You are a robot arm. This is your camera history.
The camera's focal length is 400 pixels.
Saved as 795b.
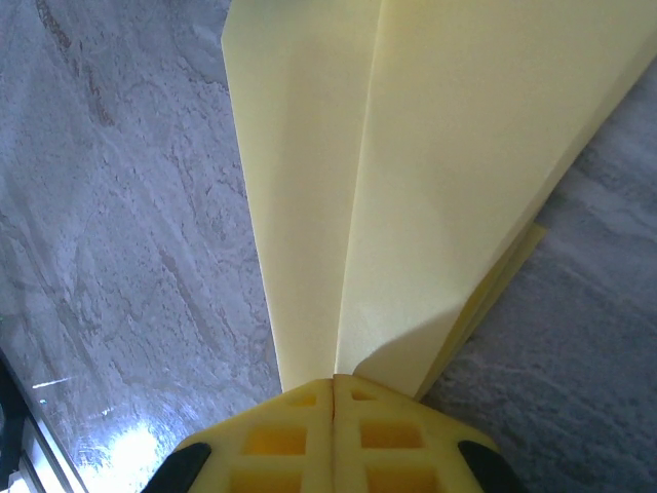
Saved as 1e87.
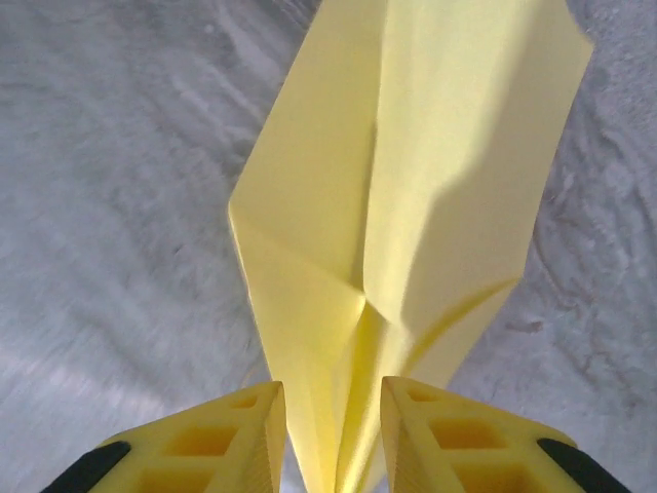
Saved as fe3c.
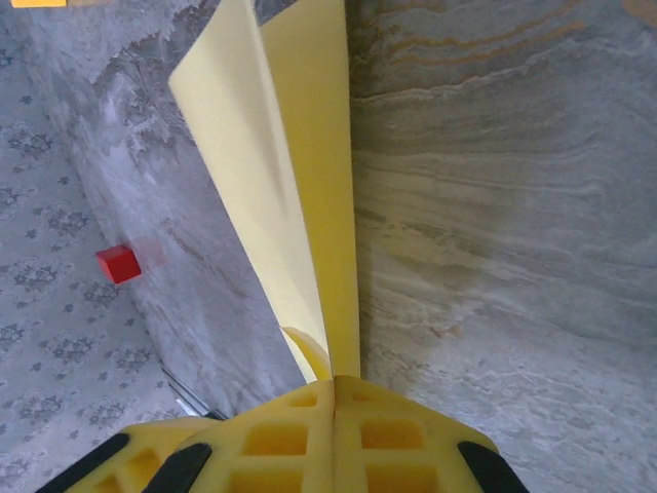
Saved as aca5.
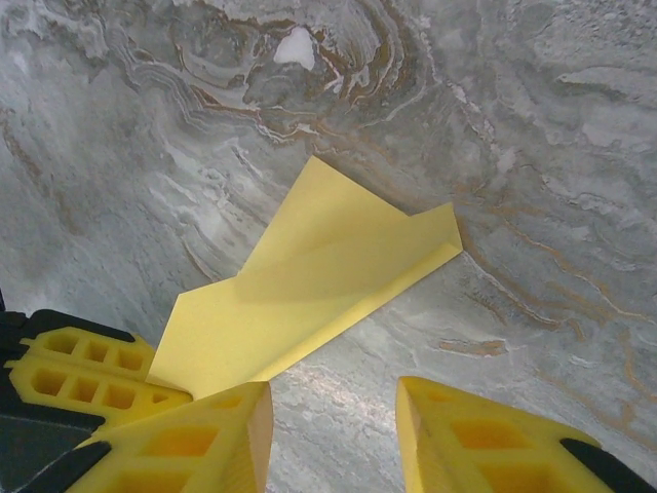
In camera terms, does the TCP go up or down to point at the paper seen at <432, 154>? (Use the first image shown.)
Up, toward the paper seen at <432, 154>.

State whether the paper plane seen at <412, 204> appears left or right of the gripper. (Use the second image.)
It's right for the paper plane seen at <412, 204>.

